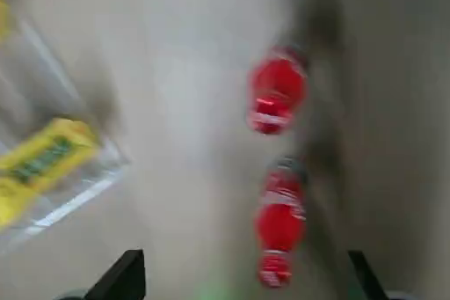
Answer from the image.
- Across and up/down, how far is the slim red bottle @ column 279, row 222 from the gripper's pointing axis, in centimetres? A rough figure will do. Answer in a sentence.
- The alignment correction needed for the slim red bottle @ column 279, row 222 in the gripper's frame is 2 cm to the right and 5 cm down.
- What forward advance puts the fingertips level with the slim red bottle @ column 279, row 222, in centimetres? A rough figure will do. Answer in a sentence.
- The fingertips would draw even with the slim red bottle @ column 279, row 222 after a forward move of 19 cm.
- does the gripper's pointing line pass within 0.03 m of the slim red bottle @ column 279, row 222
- no
